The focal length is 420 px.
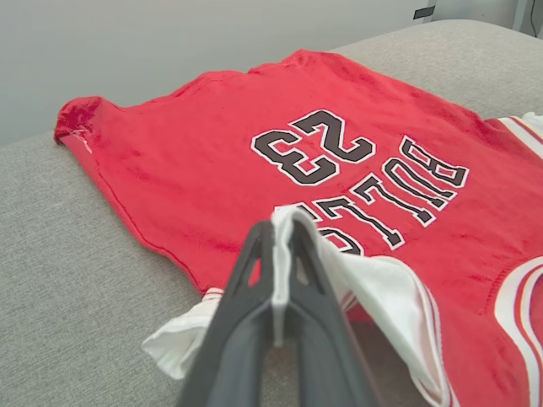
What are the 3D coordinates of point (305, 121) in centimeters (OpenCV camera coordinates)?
(3.1, -7.5, 37.9)

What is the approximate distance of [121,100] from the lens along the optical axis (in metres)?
0.63

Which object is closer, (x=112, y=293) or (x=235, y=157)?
(x=112, y=293)

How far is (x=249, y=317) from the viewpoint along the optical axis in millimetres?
76

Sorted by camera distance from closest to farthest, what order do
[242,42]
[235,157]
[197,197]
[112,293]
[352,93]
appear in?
[112,293] → [197,197] → [235,157] → [352,93] → [242,42]

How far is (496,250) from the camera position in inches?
10.61

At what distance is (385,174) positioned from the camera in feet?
1.06

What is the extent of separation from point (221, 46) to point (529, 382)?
24.59 inches

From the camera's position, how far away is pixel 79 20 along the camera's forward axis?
0.54m

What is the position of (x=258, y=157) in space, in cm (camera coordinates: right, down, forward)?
(-1.1, -3.8, 33.8)

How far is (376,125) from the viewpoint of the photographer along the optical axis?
1.229ft

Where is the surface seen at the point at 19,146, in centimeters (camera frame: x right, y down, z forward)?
(-23.1, -5.3, 36.9)

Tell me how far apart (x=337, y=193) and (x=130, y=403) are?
19.2 centimetres

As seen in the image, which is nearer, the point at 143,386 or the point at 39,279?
the point at 143,386

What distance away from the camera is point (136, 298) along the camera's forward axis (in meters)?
0.24

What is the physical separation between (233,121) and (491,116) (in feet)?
0.84

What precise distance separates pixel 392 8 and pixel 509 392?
2.693ft

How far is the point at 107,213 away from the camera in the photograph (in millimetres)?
288

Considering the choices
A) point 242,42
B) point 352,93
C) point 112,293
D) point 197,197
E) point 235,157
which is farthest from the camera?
point 242,42

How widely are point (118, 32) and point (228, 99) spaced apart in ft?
0.88

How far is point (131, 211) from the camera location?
286 mm

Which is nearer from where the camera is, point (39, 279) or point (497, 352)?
point (497, 352)

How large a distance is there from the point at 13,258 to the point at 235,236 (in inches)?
5.61
